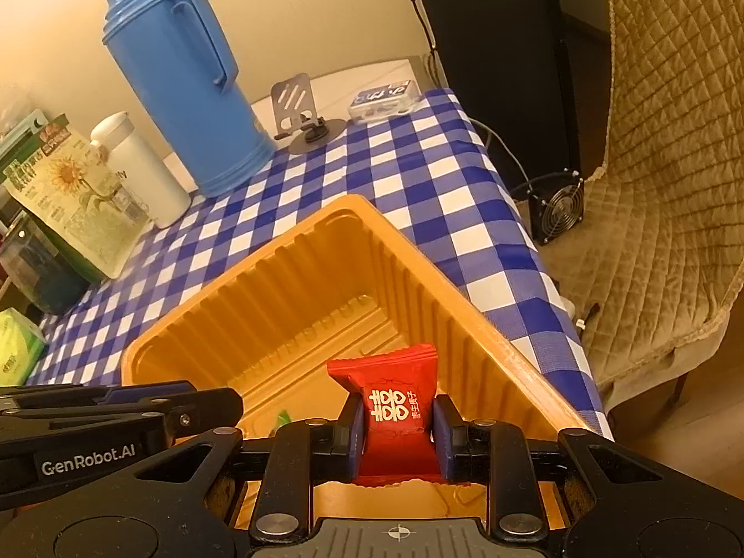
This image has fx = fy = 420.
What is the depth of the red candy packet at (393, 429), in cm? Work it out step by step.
Physical span ≈ 4.3 cm
Edges: (380, 354), (403, 481)
Span in the image = √((403 − 380)² + (481 − 354)²) = 129 px
Distance from the camera = focal length × physical span ÷ span in the image = 420 × 4.3 ÷ 129 = 14.0 cm
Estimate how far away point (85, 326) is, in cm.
45.9
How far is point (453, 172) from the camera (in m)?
0.377
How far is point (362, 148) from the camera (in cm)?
46.8
